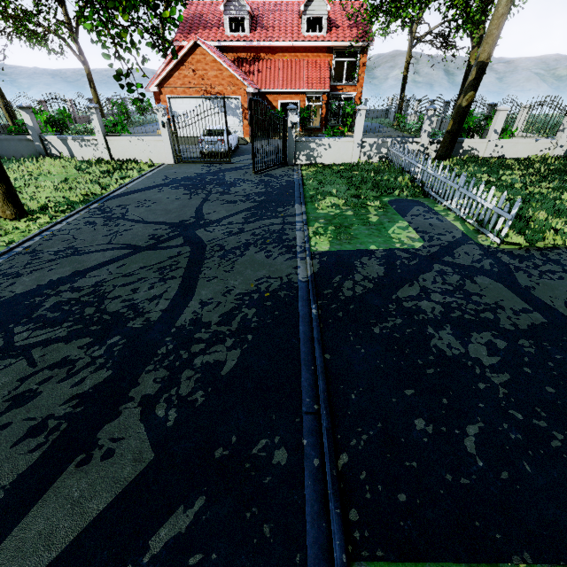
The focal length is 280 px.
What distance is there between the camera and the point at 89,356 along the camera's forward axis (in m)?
4.01

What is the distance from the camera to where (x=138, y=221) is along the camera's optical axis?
8.17 meters

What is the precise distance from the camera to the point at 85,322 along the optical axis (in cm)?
459

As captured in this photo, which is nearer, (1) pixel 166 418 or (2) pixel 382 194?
(1) pixel 166 418

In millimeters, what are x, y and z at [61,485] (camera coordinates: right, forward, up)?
(-2116, 2703, -1922)

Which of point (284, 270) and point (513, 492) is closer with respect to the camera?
point (513, 492)

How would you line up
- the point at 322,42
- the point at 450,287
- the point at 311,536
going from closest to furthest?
the point at 311,536 → the point at 450,287 → the point at 322,42

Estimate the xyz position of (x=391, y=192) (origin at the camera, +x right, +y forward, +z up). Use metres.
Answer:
(4.03, 10.62, 3.40)

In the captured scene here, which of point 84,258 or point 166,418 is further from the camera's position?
point 84,258

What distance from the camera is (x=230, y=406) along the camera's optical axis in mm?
3396

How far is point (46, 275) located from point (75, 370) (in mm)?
3159

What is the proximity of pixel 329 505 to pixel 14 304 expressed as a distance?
593cm

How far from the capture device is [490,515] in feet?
8.10

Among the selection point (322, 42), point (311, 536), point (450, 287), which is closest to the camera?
point (311, 536)

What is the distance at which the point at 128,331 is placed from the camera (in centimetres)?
443

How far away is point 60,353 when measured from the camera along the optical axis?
13.3 ft

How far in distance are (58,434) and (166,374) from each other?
3.95ft

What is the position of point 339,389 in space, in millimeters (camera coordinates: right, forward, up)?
(713, 3594, -1342)

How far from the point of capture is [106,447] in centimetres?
299

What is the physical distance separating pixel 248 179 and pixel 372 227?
21.8 feet

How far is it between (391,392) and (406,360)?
62cm

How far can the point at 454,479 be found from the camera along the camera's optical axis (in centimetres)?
270

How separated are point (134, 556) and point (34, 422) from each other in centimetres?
196
